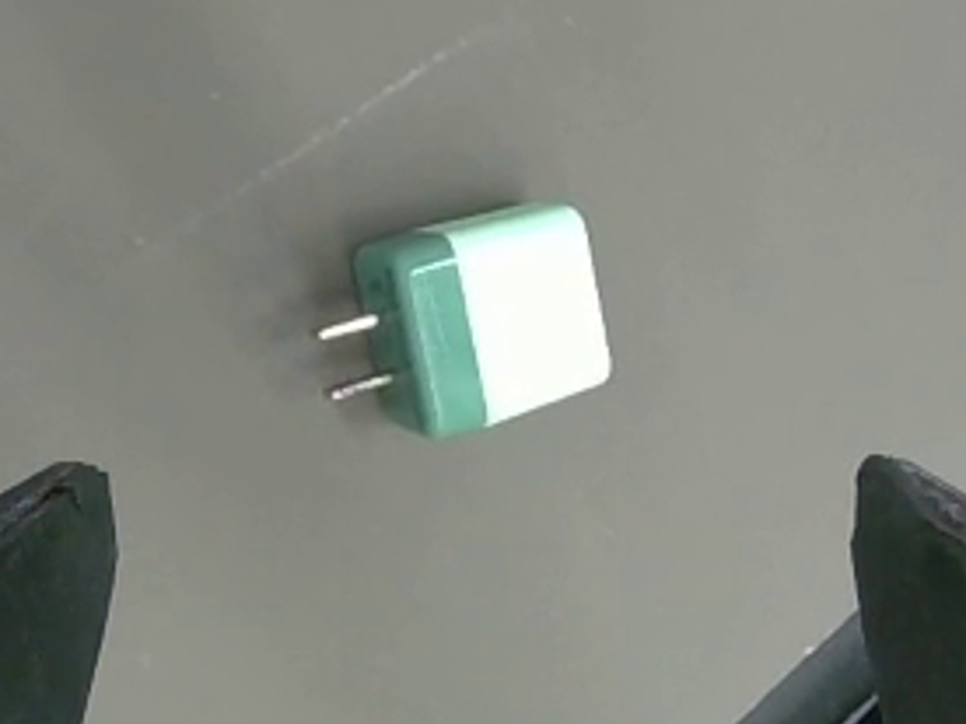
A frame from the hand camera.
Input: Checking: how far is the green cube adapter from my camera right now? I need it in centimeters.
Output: 27.9 centimetres.
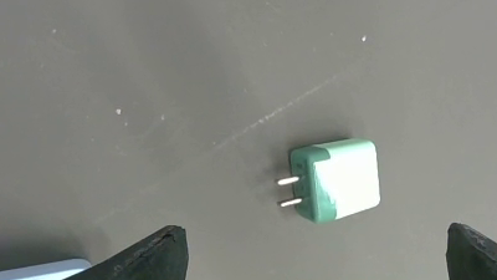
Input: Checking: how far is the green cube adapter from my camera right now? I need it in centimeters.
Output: 27.0 centimetres.
